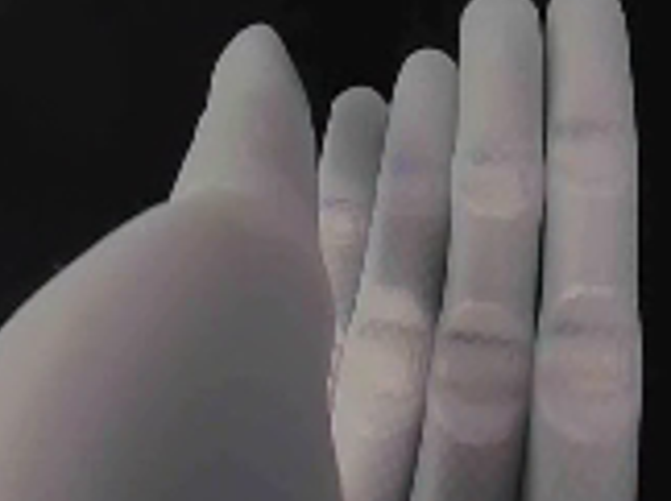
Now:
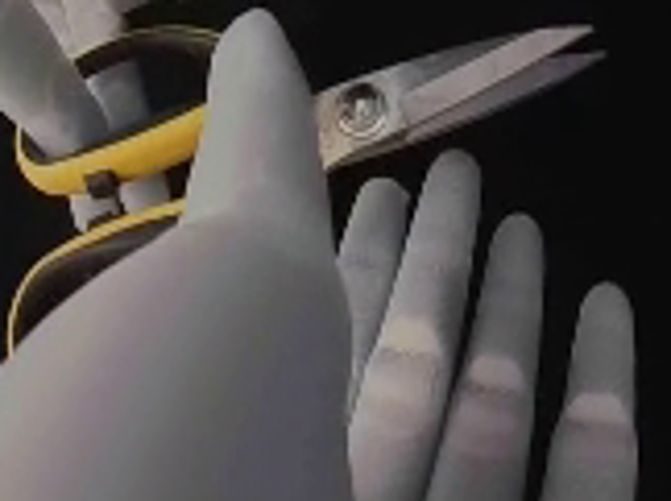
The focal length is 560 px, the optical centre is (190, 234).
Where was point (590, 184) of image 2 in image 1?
out of view
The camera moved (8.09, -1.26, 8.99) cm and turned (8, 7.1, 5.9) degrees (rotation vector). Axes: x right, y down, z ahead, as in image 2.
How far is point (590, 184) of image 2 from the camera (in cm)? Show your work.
Match in image 1: out of view, so can't triangulate
Depth by eye ~ 47.2 cm
